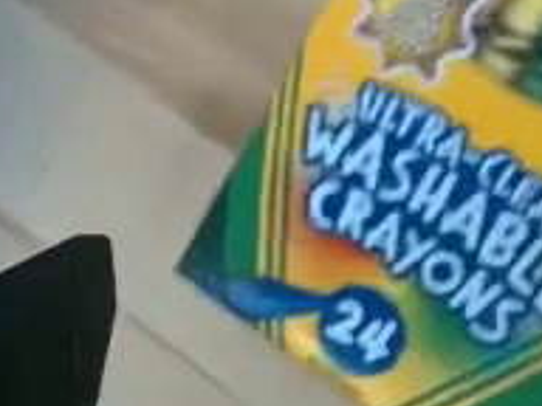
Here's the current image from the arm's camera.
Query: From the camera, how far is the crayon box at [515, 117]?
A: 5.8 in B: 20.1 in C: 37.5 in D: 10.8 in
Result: A
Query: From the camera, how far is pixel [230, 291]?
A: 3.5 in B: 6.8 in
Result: B
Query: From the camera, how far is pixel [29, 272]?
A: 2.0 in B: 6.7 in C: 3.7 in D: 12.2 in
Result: C
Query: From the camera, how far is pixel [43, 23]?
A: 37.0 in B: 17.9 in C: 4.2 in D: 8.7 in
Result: D
